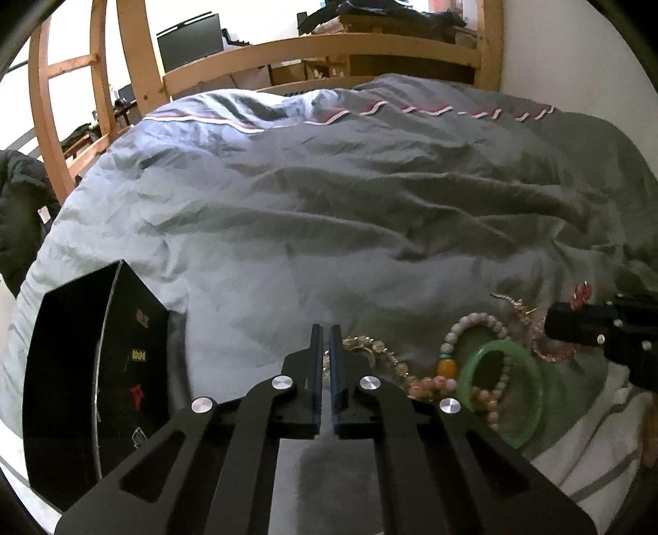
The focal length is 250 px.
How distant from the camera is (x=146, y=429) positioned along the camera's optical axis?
0.099 m

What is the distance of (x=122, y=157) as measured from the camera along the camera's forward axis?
0.250 m

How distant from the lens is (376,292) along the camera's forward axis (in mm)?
171

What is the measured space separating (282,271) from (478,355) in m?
0.149

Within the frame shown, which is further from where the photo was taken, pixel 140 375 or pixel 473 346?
pixel 473 346

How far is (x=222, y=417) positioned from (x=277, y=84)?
168.7cm

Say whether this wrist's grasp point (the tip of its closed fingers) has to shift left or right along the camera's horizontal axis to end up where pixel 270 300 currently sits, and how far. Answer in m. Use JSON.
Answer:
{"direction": "left", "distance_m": 0.039}

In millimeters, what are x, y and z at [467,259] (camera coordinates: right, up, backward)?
(117, 11, -187)

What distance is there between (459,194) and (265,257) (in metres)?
0.188

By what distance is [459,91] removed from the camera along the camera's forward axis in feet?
1.336

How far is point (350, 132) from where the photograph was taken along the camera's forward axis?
316mm

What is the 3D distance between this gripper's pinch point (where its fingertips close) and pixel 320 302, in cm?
4.4

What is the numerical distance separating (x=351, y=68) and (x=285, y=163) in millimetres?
633

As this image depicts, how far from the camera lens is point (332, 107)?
395 mm

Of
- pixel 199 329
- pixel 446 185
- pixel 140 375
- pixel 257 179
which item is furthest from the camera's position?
pixel 257 179

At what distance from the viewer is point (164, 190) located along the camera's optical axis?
0.745ft

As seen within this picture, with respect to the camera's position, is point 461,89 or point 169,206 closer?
point 169,206

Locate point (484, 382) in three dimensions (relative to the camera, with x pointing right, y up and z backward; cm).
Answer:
(10.2, -7.0, -12.9)

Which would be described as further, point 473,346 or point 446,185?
point 446,185

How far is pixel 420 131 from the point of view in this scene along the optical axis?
0.291 meters

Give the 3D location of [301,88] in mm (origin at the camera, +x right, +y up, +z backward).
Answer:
(-68, 512, -564)

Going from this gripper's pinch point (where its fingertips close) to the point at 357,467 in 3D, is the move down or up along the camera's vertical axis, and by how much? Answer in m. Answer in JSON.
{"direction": "down", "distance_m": 0.069}

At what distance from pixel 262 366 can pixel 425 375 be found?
10.1cm

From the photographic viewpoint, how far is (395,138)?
281 millimetres

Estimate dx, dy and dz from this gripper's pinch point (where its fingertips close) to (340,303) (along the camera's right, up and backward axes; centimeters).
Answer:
(1.0, 1.5, -3.9)

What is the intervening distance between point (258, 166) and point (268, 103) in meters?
0.221

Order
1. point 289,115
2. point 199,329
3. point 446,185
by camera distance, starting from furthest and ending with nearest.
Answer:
point 289,115
point 446,185
point 199,329
